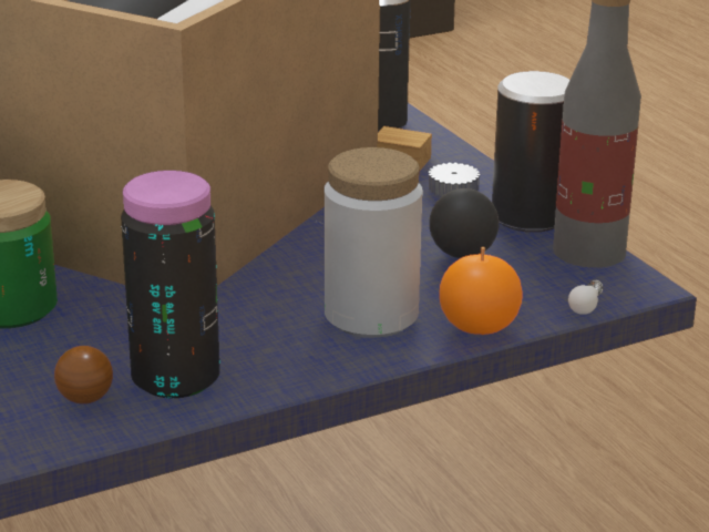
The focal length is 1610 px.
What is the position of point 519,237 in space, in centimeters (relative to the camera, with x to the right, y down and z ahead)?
(13.8, -2.4, 134.4)

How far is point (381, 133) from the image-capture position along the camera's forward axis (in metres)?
1.478

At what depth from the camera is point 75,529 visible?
6.492 ft

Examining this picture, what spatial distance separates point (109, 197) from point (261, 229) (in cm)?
13.6

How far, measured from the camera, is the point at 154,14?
4.321 ft

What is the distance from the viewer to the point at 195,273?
1070mm

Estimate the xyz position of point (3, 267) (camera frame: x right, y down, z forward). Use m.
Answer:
(-0.255, 0.001, 1.170)

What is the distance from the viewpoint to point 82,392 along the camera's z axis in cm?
108.6

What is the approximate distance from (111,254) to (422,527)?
84.9cm

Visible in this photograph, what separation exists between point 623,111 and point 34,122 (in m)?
0.454

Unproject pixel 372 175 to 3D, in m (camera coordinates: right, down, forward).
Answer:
(0.013, -0.064, 1.142)

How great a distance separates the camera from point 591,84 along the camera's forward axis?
1.234m

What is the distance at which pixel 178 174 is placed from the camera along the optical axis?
3.565 feet

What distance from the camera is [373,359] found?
1.164 metres

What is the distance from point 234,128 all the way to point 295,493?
2.984ft

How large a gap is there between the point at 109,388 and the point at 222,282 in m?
0.191

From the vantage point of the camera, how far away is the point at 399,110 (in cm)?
153.3
